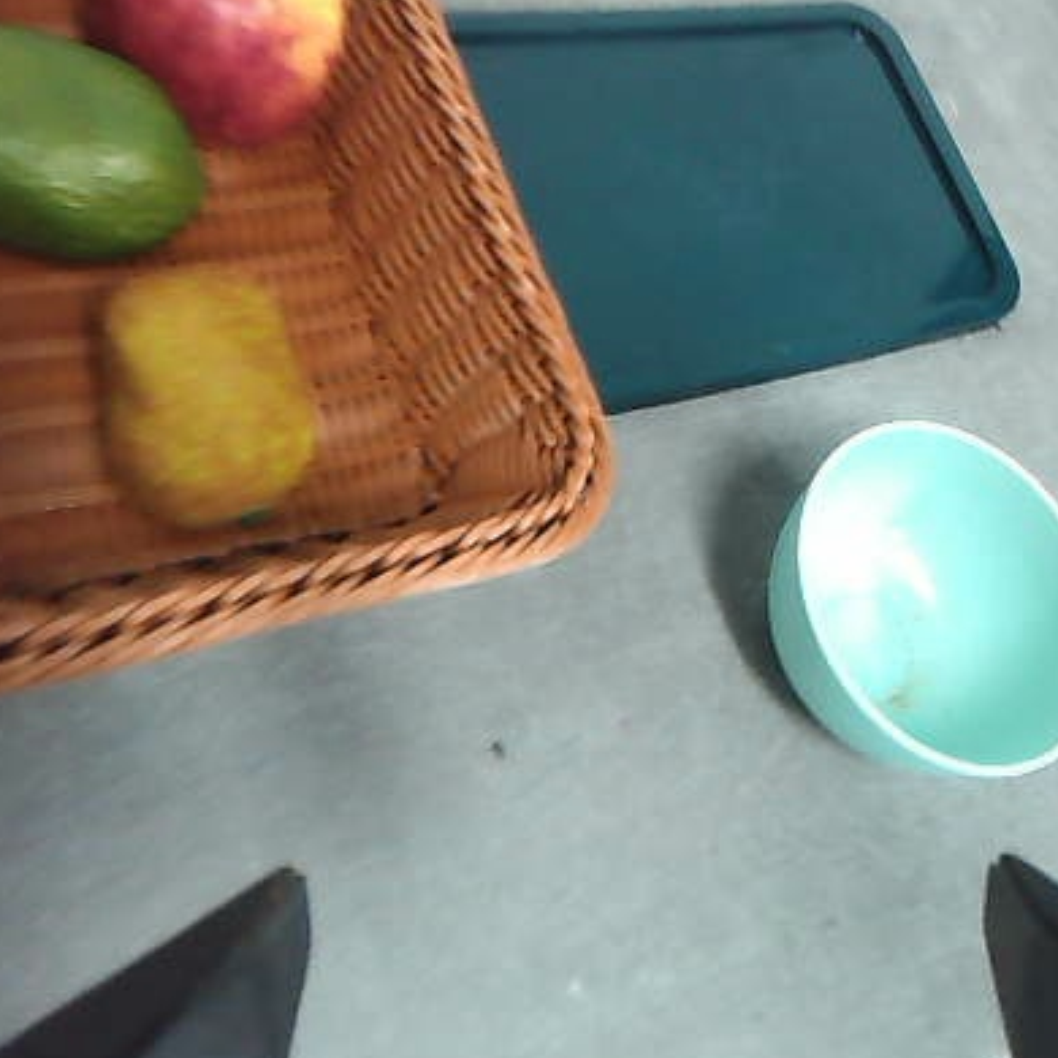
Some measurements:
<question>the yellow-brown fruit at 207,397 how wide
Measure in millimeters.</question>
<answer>approximately 50 mm</answer>
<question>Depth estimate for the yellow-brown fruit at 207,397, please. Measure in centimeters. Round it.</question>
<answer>approximately 31 cm</answer>
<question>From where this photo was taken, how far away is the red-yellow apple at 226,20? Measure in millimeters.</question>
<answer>approximately 334 mm</answer>
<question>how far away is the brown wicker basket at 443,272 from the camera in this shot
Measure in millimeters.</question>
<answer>approximately 370 mm</answer>
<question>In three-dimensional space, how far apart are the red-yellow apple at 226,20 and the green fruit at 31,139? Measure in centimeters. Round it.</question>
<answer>approximately 6 cm</answer>
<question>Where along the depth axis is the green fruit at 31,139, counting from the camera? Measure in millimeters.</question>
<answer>approximately 310 mm</answer>
